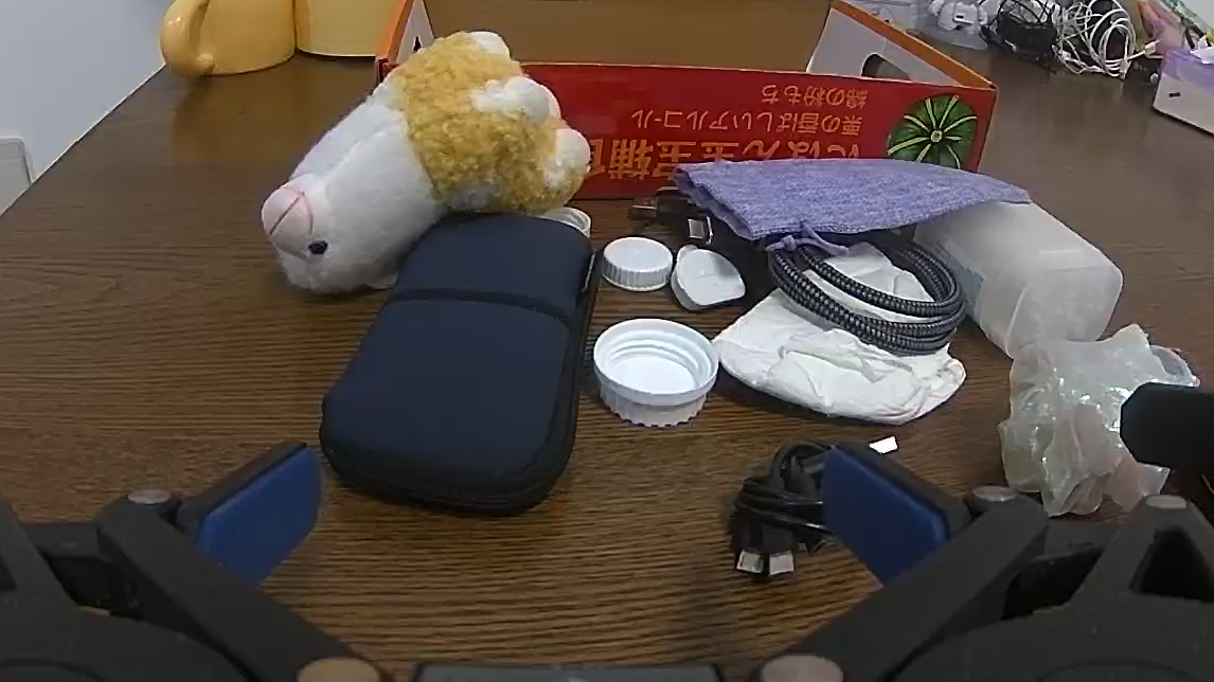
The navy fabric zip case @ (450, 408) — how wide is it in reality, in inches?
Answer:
2.7 in.
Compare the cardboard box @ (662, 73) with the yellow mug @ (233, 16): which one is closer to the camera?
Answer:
The cardboard box.
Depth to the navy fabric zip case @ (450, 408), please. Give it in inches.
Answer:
8.7 in.
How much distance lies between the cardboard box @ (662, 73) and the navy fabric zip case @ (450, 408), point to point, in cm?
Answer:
20.3 cm.
